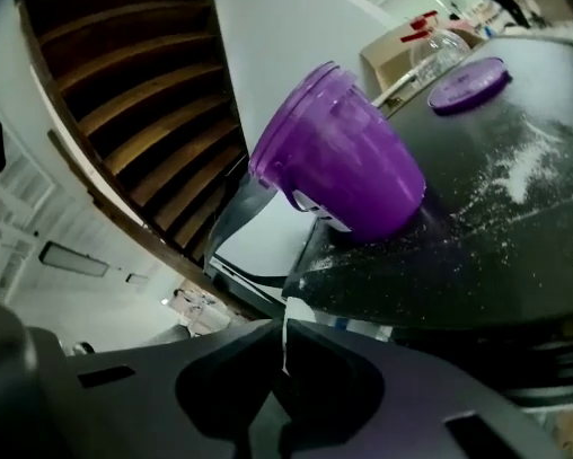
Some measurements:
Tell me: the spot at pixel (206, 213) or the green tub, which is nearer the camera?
not in view
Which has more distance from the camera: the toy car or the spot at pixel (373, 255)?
no toy car in this image
